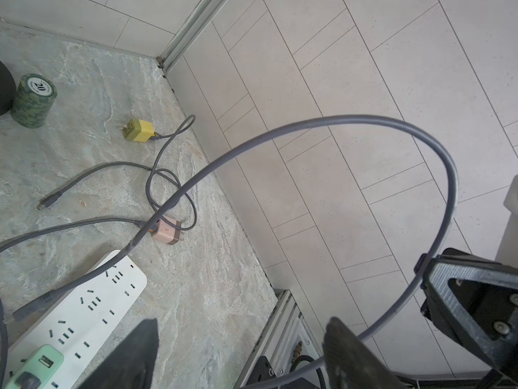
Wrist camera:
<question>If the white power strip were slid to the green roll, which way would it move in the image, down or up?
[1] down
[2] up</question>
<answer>2</answer>
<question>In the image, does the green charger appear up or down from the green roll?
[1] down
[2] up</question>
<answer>1</answer>
